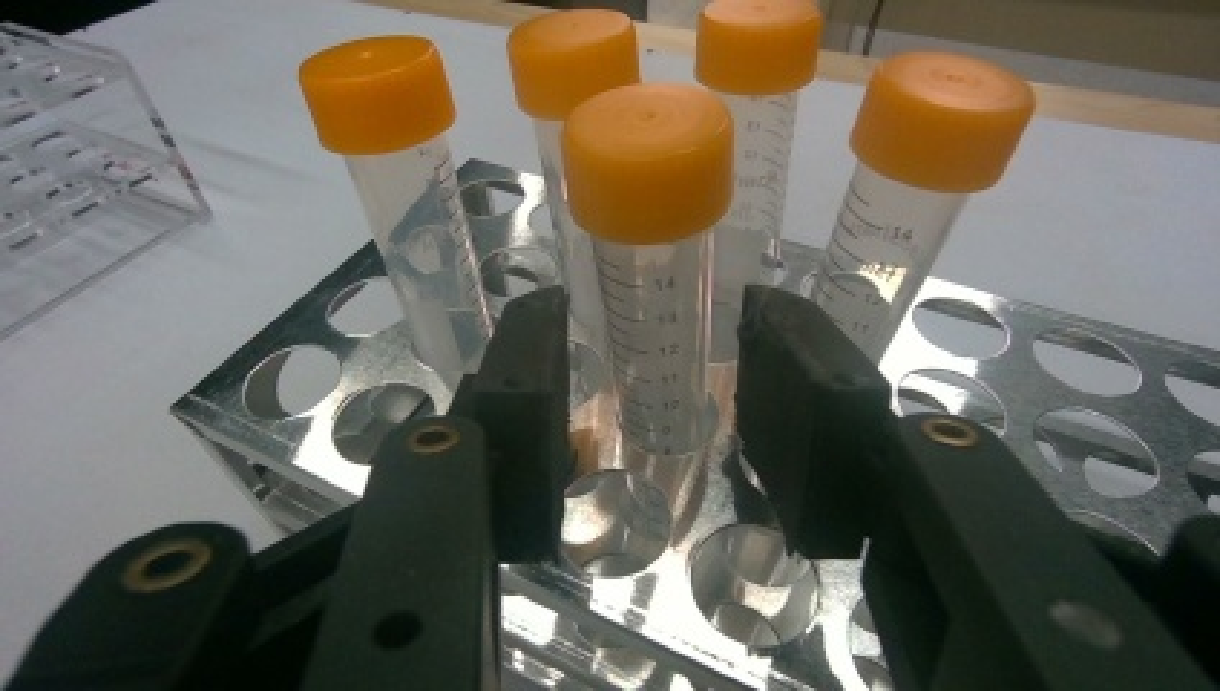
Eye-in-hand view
If the camera were pointing due north, would the orange cap at column 375, row 84 be west or east of the orange-capped tube at column 645, row 133?
west
A person facing toward the camera: which side of the orange-capped tube at column 645, row 133 is the orange cap at column 375, row 84 on for them, left or right?
right
